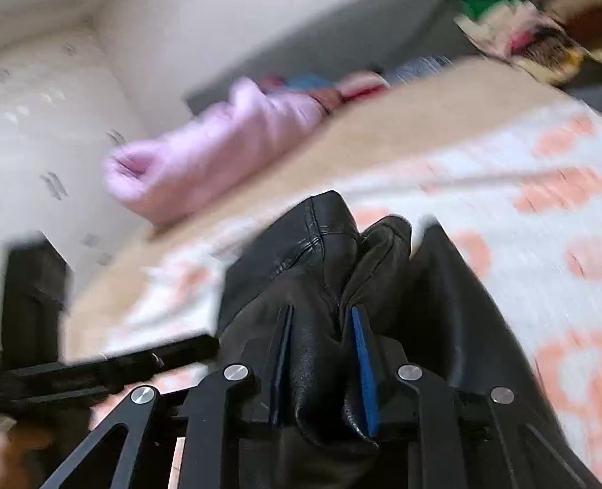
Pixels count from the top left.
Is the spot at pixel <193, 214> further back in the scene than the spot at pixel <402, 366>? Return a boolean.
True

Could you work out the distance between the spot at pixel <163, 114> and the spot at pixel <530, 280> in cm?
The distance from the spot at pixel <163, 114> to the spot at pixel <530, 280> is 304.1 centimetres.

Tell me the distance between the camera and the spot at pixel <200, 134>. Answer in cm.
From where the picture was taken, the spot at pixel <200, 134> is about 104.9 centimetres away.

